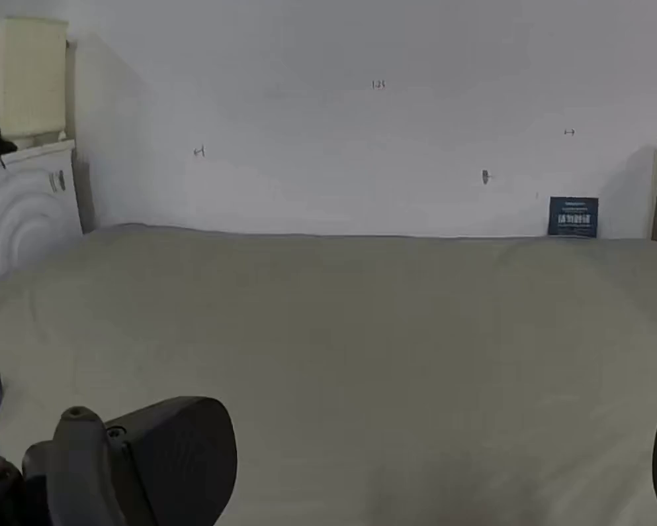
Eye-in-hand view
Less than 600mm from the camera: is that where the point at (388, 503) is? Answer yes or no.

Yes.

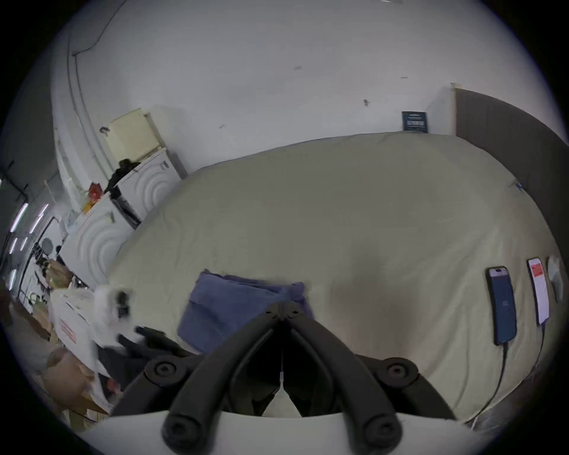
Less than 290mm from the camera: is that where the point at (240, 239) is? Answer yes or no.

No.

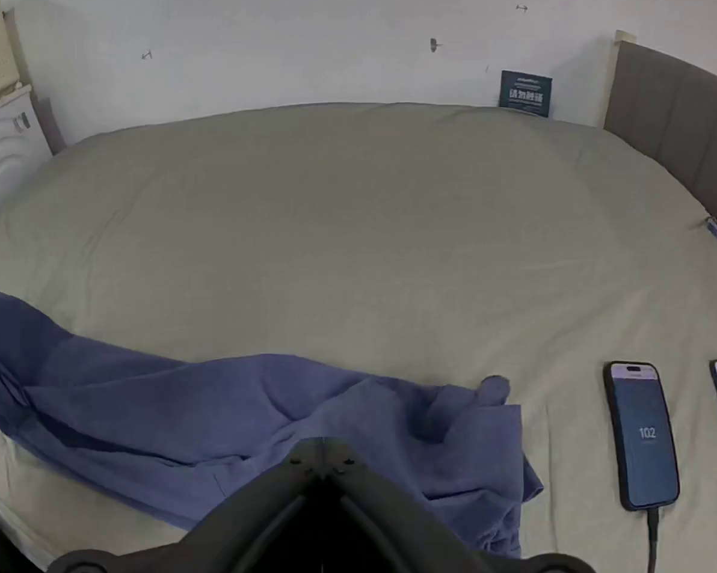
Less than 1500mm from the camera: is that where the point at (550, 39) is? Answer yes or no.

Yes.

